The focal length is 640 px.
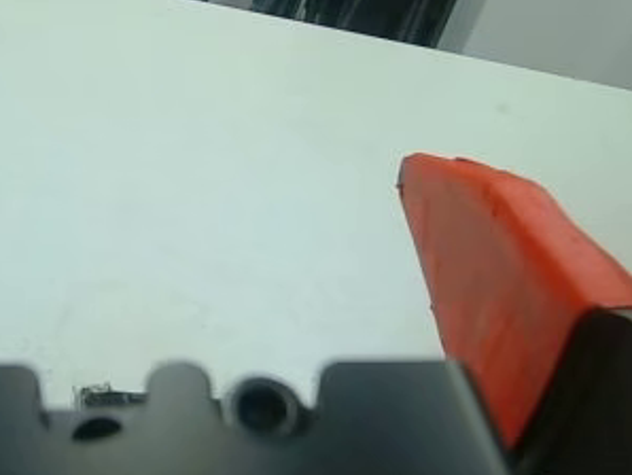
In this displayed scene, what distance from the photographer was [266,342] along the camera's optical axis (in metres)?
0.288

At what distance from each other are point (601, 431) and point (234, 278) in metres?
0.245

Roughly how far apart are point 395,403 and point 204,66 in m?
0.552

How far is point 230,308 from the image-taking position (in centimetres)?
29.9

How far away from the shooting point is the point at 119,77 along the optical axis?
48.6cm

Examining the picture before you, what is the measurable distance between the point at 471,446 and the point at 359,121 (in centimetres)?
53.5

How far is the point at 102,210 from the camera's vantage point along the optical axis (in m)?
0.326

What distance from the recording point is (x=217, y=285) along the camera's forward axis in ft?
1.014

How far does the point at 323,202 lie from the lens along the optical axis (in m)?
0.425

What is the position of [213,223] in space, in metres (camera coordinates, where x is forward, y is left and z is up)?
(0.355, 0.057, 0.008)

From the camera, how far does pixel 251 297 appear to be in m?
0.313

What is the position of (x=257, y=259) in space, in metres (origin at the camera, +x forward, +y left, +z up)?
(0.342, 0.031, -0.012)

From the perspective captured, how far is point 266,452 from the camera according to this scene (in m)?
0.053

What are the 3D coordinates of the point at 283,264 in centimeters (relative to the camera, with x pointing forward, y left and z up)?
(34.7, 1.8, -1.4)

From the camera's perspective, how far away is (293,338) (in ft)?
0.982
